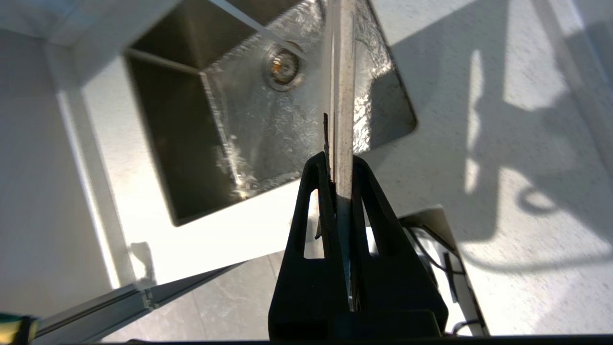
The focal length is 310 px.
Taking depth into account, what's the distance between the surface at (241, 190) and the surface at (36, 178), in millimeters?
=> roughly 429 millimeters
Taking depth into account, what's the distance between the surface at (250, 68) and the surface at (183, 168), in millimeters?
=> roughly 296 millimeters
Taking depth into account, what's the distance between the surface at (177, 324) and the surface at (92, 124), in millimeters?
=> roughly 1810 millimeters
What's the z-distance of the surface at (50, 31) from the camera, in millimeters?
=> That's 719 millimeters.
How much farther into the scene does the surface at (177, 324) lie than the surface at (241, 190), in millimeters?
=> My estimate is 1293 millimeters.
